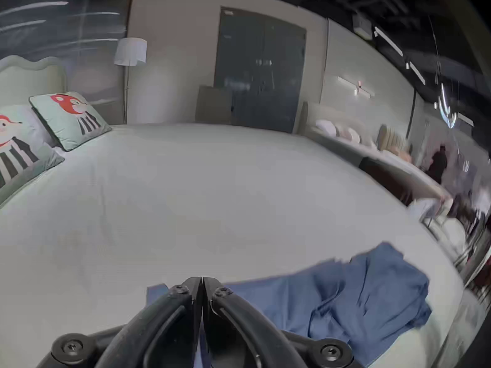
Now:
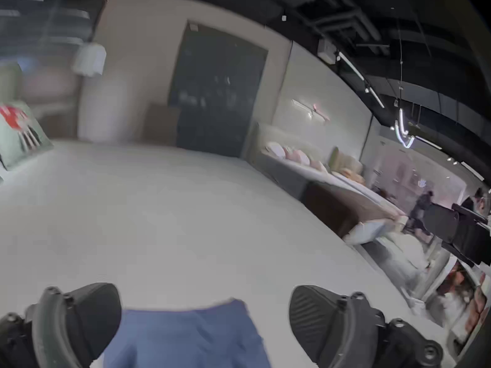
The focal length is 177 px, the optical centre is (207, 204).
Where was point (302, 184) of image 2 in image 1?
[358, 161]
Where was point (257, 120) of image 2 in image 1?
[305, 99]
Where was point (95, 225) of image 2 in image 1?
[202, 188]
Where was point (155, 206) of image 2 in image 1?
[251, 172]
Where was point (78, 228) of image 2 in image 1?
[184, 191]
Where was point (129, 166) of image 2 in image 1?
[205, 141]
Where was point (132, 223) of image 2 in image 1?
[238, 185]
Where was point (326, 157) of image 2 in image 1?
[375, 135]
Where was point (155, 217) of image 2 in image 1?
[257, 181]
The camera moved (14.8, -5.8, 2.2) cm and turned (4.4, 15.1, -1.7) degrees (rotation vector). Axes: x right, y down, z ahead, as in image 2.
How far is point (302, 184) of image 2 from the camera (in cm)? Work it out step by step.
Match in image 1: (358, 161)
Lens distortion: too large to triangulate
Depth ≈ 183.5 cm
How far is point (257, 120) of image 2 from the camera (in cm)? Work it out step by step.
Match in image 1: (305, 99)
Lens distortion: too large to triangulate
Depth ≈ 283.6 cm
